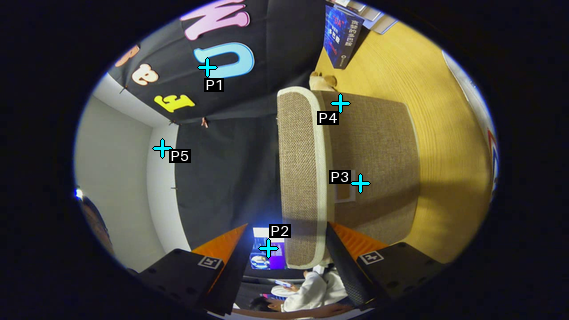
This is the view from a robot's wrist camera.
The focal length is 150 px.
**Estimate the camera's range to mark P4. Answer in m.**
0.159 m.

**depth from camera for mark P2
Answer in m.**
1.000 m.

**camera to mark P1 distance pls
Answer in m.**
0.534 m.

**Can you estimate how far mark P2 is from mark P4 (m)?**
1.224 m.

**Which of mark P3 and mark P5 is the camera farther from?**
Mark P5.

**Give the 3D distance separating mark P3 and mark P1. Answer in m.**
0.925 m.

